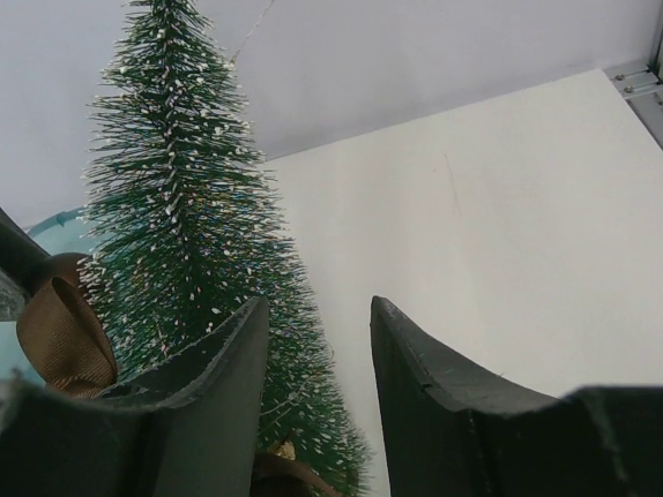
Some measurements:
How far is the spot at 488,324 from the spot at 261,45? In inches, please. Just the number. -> 17.8
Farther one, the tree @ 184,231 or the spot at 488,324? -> spot at 488,324
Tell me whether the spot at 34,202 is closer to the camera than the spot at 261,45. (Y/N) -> N
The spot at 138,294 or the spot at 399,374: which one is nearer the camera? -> spot at 399,374
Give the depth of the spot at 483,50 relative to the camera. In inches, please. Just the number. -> 23.7
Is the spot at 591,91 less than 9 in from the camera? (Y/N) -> N
